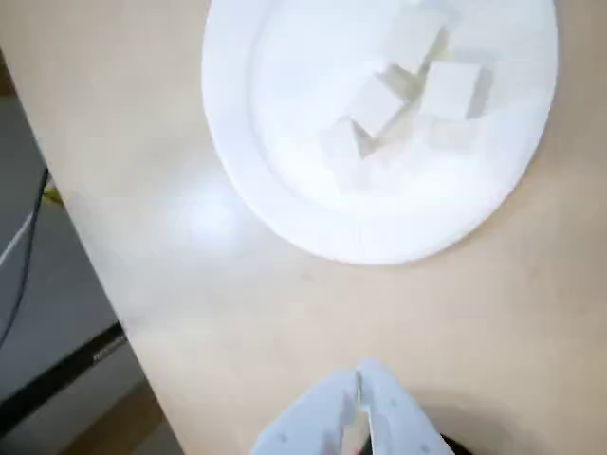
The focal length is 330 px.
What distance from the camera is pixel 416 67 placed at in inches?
6.68

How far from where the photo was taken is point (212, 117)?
0.738 ft

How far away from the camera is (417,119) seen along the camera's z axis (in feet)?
0.582

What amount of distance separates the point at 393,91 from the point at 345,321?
0.161 m

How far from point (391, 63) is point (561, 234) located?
0.127 meters

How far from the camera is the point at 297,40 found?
0.627 feet

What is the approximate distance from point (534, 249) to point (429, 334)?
8.3 centimetres

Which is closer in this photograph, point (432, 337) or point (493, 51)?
point (493, 51)

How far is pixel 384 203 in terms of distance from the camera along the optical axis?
0.200 metres

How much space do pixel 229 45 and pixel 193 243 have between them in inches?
6.18

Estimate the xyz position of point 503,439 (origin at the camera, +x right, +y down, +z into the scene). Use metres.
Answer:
(0.165, 0.139, 0.238)

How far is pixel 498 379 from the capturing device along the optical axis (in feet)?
0.727

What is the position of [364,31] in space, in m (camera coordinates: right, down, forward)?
(0.046, -0.115, 0.175)

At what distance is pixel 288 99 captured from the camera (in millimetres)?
206

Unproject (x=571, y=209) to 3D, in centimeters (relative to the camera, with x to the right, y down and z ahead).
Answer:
(15.1, -2.0, 16.8)

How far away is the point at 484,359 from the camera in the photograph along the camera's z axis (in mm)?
219

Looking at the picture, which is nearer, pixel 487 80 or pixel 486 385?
pixel 487 80

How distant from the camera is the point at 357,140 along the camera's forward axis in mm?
188

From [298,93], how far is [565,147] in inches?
5.61

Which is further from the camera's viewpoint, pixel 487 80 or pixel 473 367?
pixel 473 367

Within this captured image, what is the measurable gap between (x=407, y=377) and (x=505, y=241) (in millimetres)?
125
